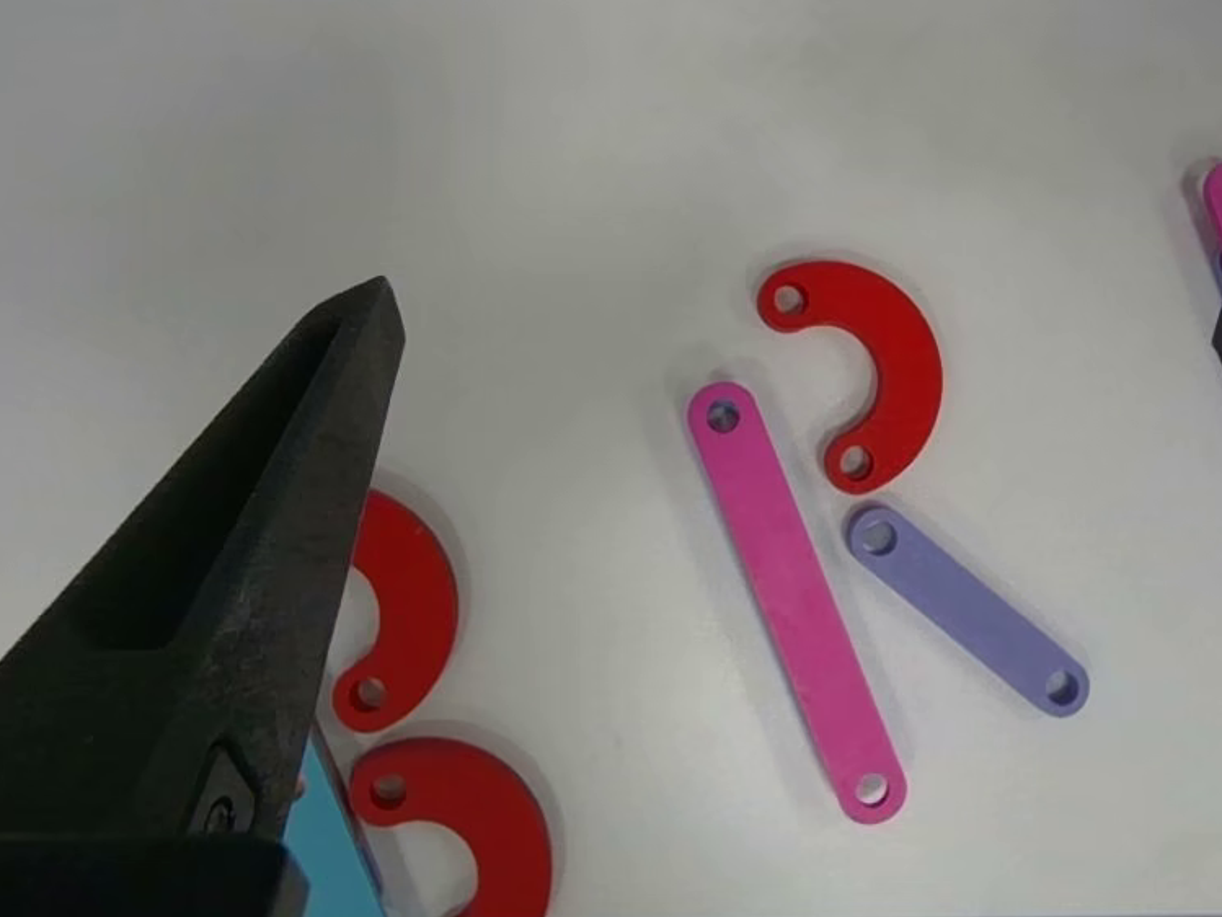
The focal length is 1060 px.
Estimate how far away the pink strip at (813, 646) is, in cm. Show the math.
True span ~ 13.2 cm
Edges: (709, 385), (882, 820)
Span in the image = sqrt((882 - 709)**2 + (820 - 385)**2) = 468 px
Distance = focal length * true span / span in the image = 1060 * 13.2 / 468 = 29.9 cm
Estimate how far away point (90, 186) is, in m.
0.29
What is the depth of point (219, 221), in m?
0.29
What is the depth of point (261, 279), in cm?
29.4
